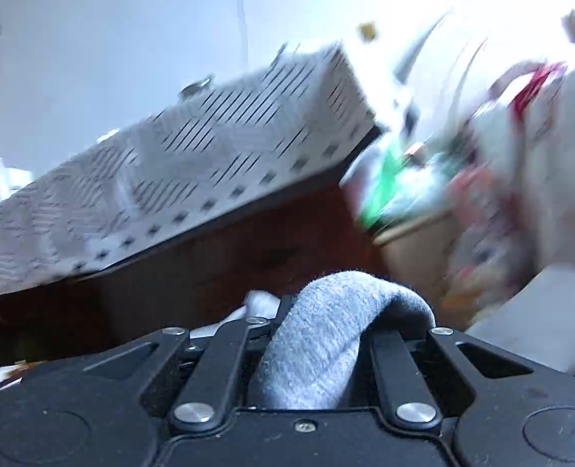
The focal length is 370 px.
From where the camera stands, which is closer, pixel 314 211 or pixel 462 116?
pixel 314 211

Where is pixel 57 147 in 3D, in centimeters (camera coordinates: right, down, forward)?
(-119.3, -43.3, 164.8)

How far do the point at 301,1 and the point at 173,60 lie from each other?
26.17 inches

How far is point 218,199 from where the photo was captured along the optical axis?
0.591 metres

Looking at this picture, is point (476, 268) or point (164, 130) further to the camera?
point (476, 268)

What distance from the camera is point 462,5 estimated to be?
55.48 inches

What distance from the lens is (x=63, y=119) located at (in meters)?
1.640

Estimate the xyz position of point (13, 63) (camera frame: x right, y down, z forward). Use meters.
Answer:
(-1.654, -0.992, 1.642)

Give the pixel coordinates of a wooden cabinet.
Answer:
(209, 273)

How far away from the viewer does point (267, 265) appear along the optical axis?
69.4 centimetres

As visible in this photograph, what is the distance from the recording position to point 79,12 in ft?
5.255

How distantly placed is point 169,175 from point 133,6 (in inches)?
62.73

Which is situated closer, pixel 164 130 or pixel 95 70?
pixel 164 130

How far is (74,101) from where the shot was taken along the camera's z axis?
1631 millimetres

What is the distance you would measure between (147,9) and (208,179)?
1.564 metres

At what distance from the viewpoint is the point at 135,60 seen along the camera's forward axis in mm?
1595

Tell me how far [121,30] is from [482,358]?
6.768 feet

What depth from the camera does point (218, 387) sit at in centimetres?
6.6

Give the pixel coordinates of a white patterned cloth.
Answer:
(168, 182)
